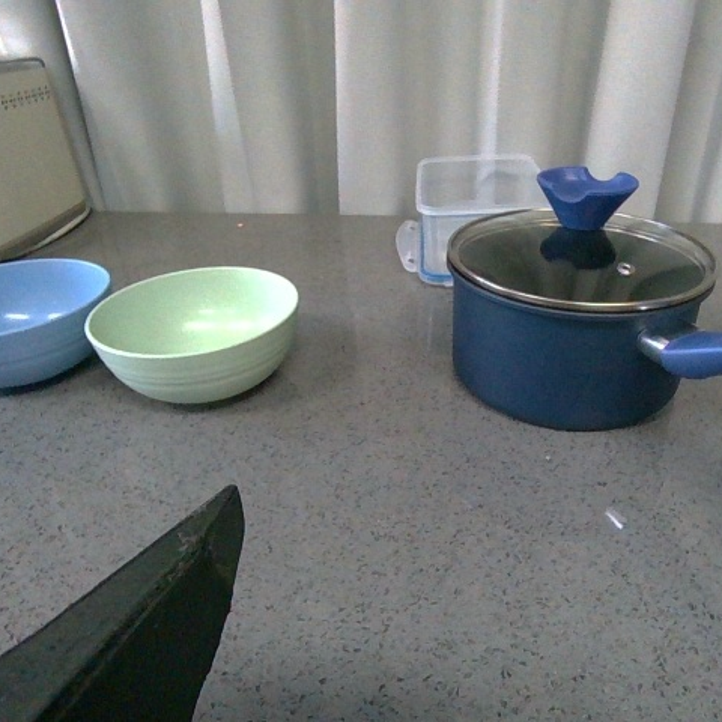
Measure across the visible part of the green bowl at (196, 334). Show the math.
Real size ≈ 12.7 cm
Edges: (86, 334), (294, 334)
Apparent size = 294 − 86 = 208 px
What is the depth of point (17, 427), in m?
0.379
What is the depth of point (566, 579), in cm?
27.7
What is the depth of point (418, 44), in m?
0.668
